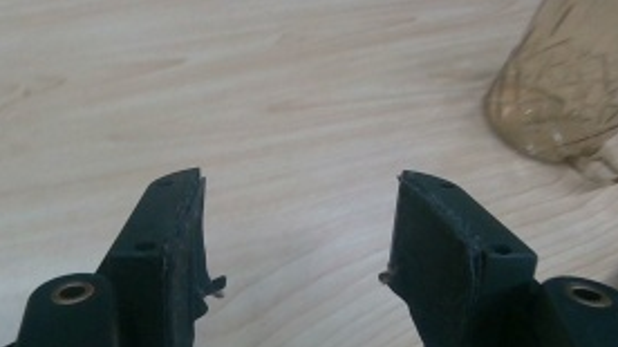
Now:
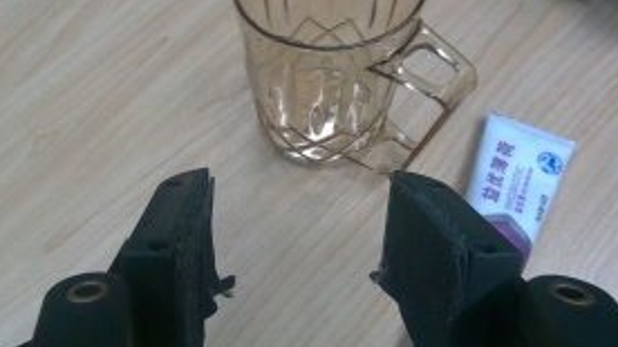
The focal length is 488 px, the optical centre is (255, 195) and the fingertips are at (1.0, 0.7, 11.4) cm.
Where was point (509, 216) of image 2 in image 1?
out of view
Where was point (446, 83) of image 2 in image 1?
out of view
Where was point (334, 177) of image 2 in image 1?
[540, 170]
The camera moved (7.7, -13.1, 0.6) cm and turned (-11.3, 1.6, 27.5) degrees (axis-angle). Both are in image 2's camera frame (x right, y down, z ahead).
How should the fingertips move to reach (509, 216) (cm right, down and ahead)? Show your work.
Match in image 1: out of view, so can't triangulate
Depth by eye ≈ 22.7 cm
Right of the camera = (x - centre x) × depth / focal length = (509 - 255) × 22.7 / 488 = 11.8 cm
Down from the camera = (y - centre y) × depth / focal length = (216 - 195) × 22.7 / 488 = 1.0 cm
From the fingertips = (right, down, depth) - fingertips = (11.8, 1.0, 22.7) - (1.0, 0.7, 11.4) = (10.8, 0.3, 11.3) cm
Would the fingertips close on that exact spot? no
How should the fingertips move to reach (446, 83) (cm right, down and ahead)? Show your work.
Match in image 1: out of view, so can't triangulate
Depth by eye ≈ 18.4 cm
Right of the camera = (x - centre x) × depth / focal length = (446 - 255) × 18.4 / 488 = 7.2 cm
Down from the camera = (y - centre y) × depth / focal length = (83 - 195) × 18.4 / 488 = -4.2 cm
From the fingertips = (right, down, depth) - fingertips = (7.2, -4.2, 18.4) - (1.0, 0.7, 11.4) = (6.2, -4.9, 7.0) cm
Would the fingertips close on that exact spot? no
